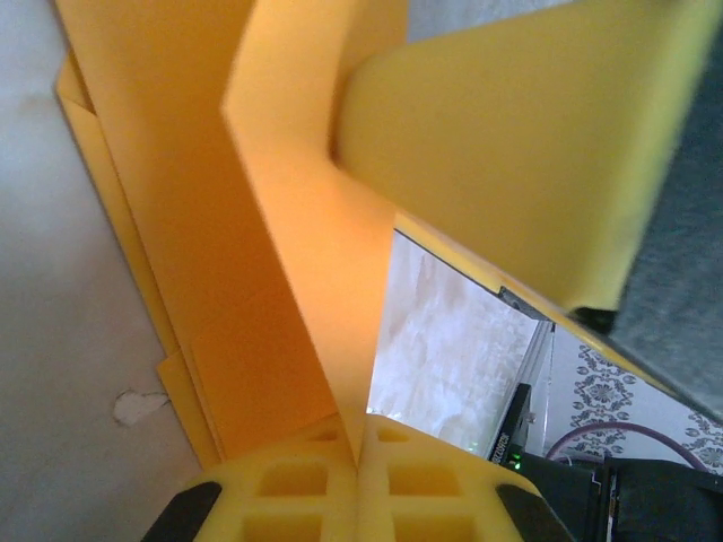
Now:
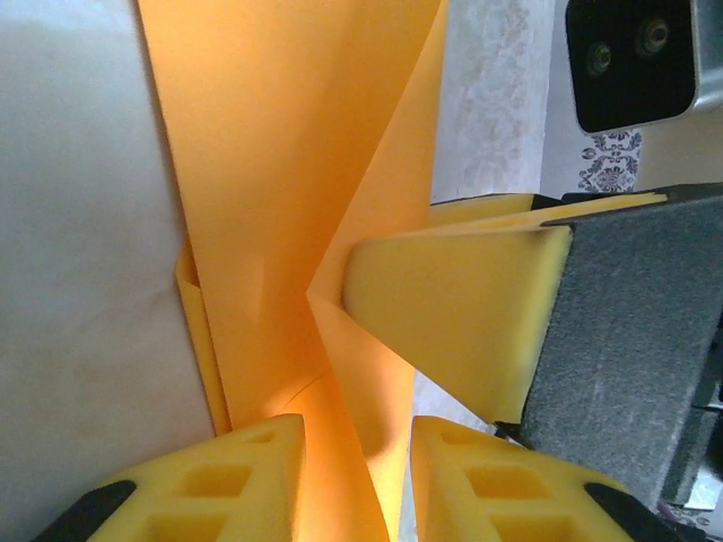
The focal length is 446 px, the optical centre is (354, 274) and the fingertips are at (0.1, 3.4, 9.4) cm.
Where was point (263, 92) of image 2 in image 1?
out of view
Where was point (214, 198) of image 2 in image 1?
out of view
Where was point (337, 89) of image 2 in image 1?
out of view
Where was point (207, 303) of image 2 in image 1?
[110, 142]
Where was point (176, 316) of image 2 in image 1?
[64, 141]
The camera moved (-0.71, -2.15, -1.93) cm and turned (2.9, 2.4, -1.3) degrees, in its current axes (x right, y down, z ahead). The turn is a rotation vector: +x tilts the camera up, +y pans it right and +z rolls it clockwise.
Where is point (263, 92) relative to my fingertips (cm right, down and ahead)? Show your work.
Match in image 1: out of view, so can't triangulate
Depth by eye ~ 8.6 cm
Right of the camera = (x - centre x) * depth / focal length = (263 - 354) * 8.6 / 446 = -1.8 cm
Down from the camera = (y - centre y) * depth / focal length = (92 - 274) * 8.6 / 446 = -3.5 cm
Offset = (right, down, depth) - fingertips = (-1.8, -3.5, 8.6) - (0.1, 3.4, 9.4) = (-1.9, -6.9, -0.8) cm
Between the fingers? no
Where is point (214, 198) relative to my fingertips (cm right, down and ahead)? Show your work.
Match in image 1: out of view, so can't triangulate
Depth by eye ~ 7.9 cm
Right of the camera = (x - centre x) * depth / focal length = (214 - 354) * 7.9 / 446 = -2.5 cm
Down from the camera = (y - centre y) * depth / focal length = (198 - 274) * 7.9 / 446 = -1.3 cm
Offset = (right, down, depth) - fingertips = (-2.5, -1.3, 7.9) - (0.1, 3.4, 9.4) = (-2.6, -4.7, -1.5) cm
Between the fingers? no
